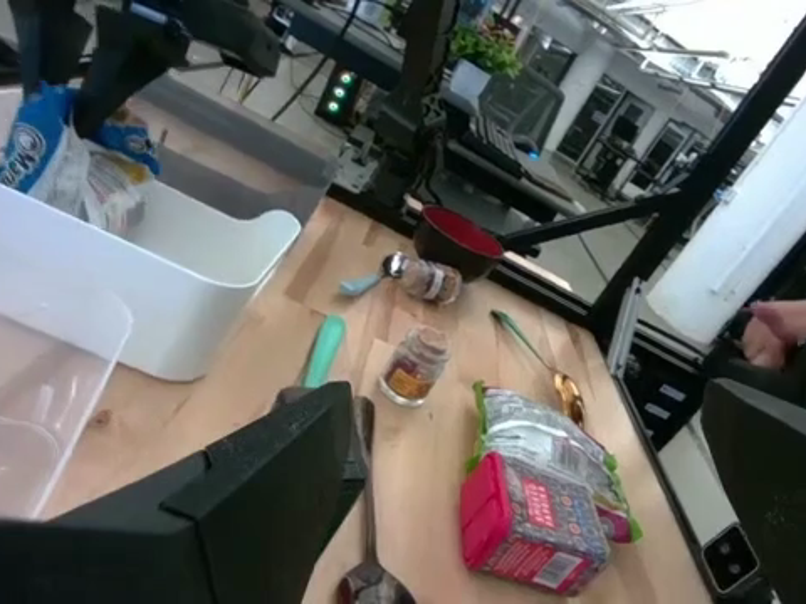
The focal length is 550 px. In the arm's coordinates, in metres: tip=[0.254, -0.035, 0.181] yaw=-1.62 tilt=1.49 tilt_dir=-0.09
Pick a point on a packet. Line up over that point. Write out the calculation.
Packet: at (57, 151)
Spot straight below the gripper: below the image
Gap right in the image ~ -0.229 m
Gap up in the image ~ 0.230 m
Image right, in the arm's axes = (cos(yaw), sin(yaw)) = (cos(-1.62), sin(-1.62)) = (-0.049, -0.999)
Image up, in the arm's axes = (-sin(yaw), cos(yaw)) = (0.999, -0.049)
Move = gap right * image right + gap up * image up = -0.229 * (-0.049, -0.999) + 0.230 * (0.999, -0.049) = (0.241, 0.218) m
New position = tip + move = (0.254, -0.035) + (0.241, 0.218) = (0.495, 0.183) m
Distance to move = sqrt(0.241**2 + 0.218**2) = 0.325 m
Lined up already (within 0.02 m)? 0.325 >= 0.02, so no
